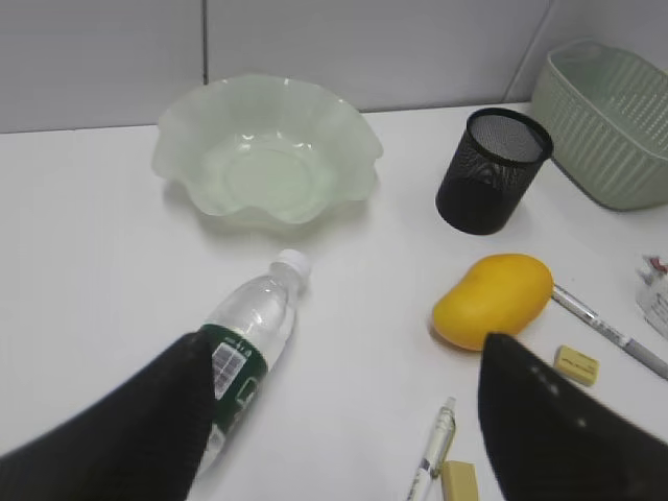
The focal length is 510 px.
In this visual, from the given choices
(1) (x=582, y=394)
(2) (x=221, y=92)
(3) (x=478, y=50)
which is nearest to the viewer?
(1) (x=582, y=394)

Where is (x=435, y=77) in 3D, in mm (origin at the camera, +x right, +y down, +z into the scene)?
(124, -188, 626)

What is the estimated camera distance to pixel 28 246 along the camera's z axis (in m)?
0.437

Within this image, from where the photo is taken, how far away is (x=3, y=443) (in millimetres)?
336

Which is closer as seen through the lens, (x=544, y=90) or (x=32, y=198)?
(x=32, y=198)

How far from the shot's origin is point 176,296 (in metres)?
0.425

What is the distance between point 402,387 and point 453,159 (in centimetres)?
22.3

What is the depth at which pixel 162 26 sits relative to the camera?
0.488m

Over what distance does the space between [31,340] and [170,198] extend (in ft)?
0.562

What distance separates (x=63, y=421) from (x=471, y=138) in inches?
15.23

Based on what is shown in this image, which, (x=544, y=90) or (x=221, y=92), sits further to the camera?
(x=544, y=90)

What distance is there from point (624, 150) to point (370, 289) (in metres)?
0.306

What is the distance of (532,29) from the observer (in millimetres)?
613

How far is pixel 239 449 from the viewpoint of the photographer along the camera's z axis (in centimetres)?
35.4

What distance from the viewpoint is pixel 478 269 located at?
43.3 centimetres

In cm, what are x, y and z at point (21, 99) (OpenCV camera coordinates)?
(-30.2, -12.8, 50.0)

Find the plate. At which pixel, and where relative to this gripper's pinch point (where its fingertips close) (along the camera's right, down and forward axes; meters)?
(266,146), offset (-0.076, -0.128, 0.436)

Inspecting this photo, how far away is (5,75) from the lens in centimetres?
47.8
